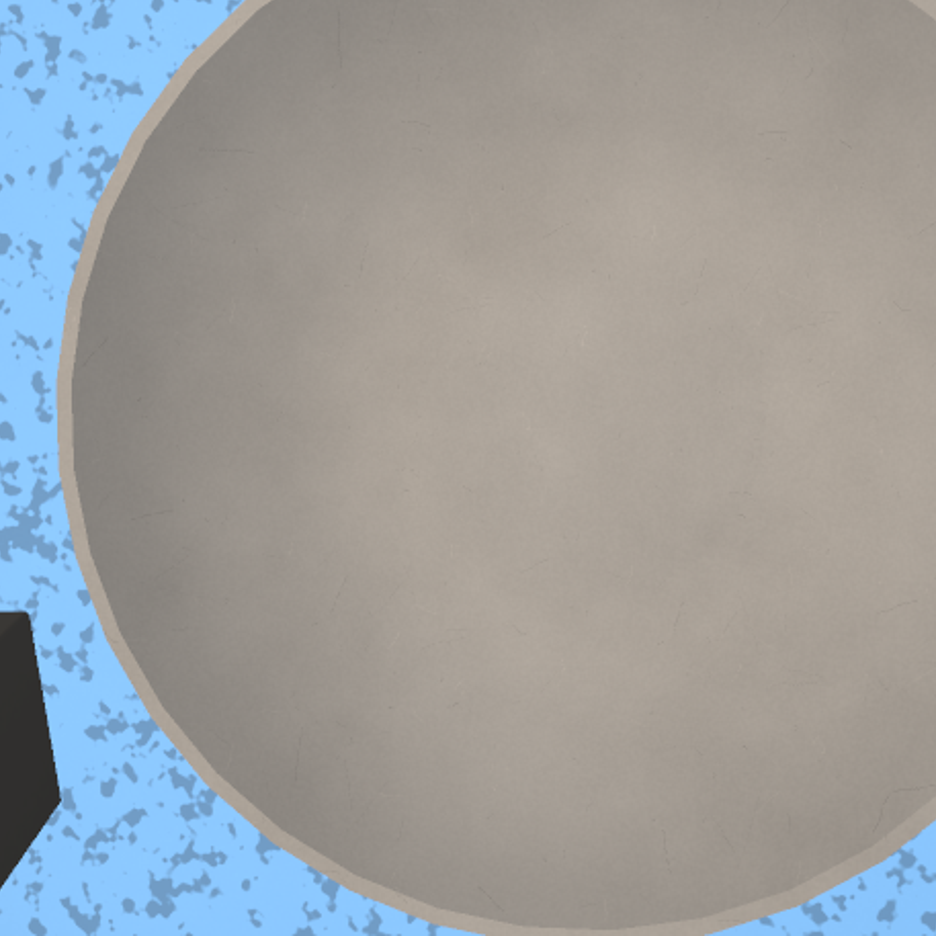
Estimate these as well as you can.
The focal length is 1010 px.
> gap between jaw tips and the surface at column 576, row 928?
About 8.8cm.
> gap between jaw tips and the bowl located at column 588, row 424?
About 10.9cm.
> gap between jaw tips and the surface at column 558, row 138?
About 13.4cm.
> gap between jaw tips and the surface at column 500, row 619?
About 10.7cm.
